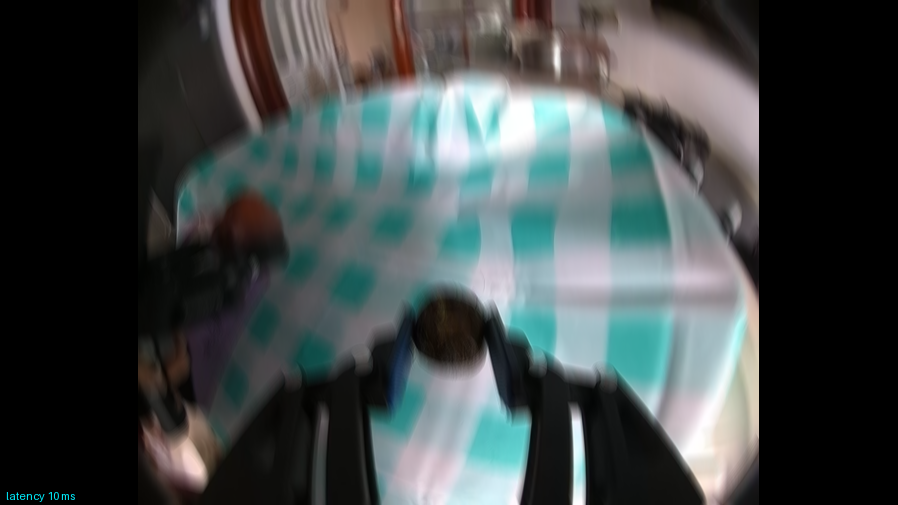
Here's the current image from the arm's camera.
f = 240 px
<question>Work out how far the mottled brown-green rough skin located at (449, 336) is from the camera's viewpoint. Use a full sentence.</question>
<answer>In this image, the depth of the mottled brown-green rough skin located at (449, 336) is roughly 100 mm.</answer>
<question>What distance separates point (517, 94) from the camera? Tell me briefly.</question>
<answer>From the lens, point (517, 94) is about 292 mm away.</answer>
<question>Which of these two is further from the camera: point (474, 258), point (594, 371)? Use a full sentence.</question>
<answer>Of the pair point (474, 258) and point (594, 371), the one farther out is point (474, 258).</answer>
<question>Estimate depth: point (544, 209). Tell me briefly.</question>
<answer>The camera is separated from point (544, 209) by 259 mm.</answer>
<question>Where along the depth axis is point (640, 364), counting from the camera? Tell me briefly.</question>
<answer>The distance between the lens and point (640, 364) is 126 mm.</answer>
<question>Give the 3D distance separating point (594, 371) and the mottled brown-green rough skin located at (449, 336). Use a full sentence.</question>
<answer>The distance of point (594, 371) from the mottled brown-green rough skin located at (449, 336) is about 157 mm.</answer>
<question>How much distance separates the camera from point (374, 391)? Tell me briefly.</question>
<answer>Point (374, 391) appears at a camera distance of 62 mm.</answer>
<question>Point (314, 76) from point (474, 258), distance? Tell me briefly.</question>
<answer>Straight-line distance, point (314, 76) to point (474, 258): 2326 mm.</answer>
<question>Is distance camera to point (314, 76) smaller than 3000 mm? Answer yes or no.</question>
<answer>Yes</answer>
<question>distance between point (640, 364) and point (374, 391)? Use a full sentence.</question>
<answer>A straight line from point (640, 364) to point (374, 391) would be 184 mm long.</answer>
